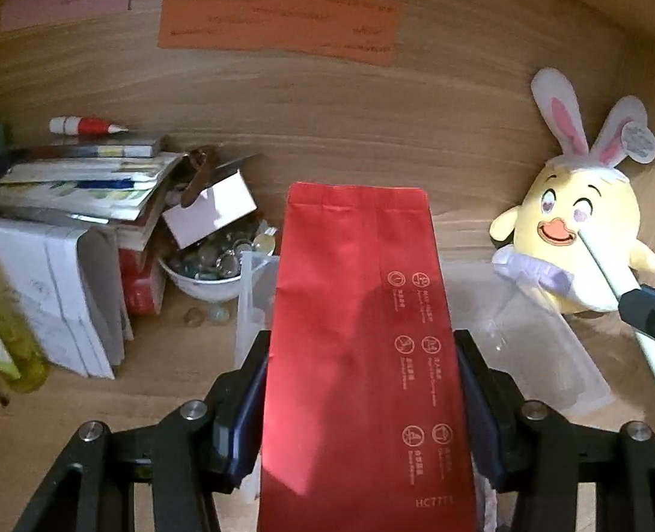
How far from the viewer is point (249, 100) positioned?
0.991 ft

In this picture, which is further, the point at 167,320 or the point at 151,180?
the point at 167,320

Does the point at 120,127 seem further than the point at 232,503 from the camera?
Yes

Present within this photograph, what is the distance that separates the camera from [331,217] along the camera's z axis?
0.418 feet

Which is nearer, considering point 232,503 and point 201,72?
point 232,503

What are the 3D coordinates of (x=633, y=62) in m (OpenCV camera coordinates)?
(0.381, -0.256, 0.291)

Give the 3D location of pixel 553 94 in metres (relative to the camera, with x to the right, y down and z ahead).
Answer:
(0.244, -0.187, 0.316)

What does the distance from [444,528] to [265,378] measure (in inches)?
2.40

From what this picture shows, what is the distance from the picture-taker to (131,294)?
0.902 ft

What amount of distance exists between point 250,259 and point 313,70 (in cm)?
17.5

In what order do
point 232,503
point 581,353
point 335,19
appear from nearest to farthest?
point 232,503 < point 581,353 < point 335,19

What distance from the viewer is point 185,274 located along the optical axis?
0.286 metres

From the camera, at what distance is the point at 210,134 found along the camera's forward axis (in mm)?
315

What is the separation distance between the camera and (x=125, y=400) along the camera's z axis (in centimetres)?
24.2

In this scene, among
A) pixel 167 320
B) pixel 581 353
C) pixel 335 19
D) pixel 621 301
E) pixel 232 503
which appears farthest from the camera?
pixel 167 320

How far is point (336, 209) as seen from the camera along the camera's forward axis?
130 millimetres

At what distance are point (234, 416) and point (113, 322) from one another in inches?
8.79

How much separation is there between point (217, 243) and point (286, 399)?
0.767 ft

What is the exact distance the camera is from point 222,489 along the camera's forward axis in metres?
0.071

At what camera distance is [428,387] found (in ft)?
0.304

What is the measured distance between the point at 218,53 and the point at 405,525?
333 mm

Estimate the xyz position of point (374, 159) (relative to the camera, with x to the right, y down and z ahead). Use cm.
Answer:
(4.7, -10.8, 36.4)

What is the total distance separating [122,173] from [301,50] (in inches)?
7.15
